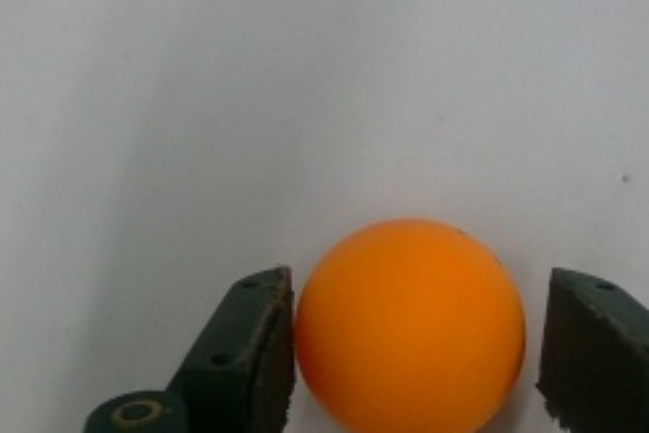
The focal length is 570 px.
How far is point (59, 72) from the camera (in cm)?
14.5
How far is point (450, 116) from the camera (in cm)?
13.2
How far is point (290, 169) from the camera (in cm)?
13.6
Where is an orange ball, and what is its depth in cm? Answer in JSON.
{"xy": [411, 331], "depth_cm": 8.1}
